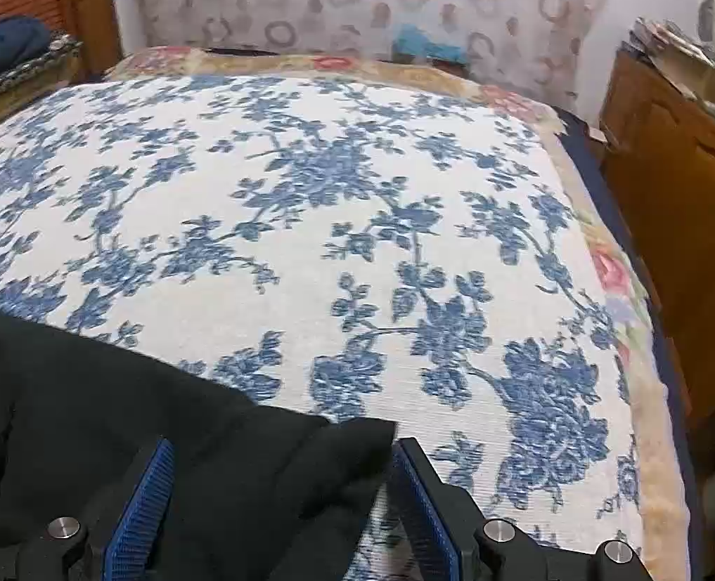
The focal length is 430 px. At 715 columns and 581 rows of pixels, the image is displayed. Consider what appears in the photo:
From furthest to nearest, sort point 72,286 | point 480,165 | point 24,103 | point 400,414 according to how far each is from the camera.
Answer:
point 24,103 > point 480,165 > point 72,286 > point 400,414

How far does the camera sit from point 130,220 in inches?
7.67

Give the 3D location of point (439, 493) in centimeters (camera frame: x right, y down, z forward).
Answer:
(1.9, 4.4, 8.6)

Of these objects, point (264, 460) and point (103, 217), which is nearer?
point (264, 460)

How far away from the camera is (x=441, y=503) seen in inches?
3.26

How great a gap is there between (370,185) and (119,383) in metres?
0.16

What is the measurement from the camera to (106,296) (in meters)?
0.16

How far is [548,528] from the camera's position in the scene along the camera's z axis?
0.11m

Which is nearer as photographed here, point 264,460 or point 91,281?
point 264,460

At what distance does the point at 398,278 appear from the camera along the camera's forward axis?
18.0 cm

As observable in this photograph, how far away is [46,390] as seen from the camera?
0.355ft

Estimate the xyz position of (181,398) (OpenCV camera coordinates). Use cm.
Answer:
(-5.1, 3.2, 11.7)

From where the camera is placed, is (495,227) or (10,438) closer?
(10,438)

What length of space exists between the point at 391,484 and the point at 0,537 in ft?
0.37

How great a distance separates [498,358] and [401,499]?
7.3 centimetres

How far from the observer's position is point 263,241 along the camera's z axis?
18.9 cm

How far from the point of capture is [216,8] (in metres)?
1.75

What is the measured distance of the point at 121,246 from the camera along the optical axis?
0.18 metres

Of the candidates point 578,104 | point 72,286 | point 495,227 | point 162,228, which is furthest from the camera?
point 578,104

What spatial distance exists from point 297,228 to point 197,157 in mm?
99

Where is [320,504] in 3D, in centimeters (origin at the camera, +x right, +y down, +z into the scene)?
(-0.8, 5.7, 10.5)

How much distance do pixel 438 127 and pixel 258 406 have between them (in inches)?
9.91

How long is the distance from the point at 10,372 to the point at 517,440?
0.17 meters
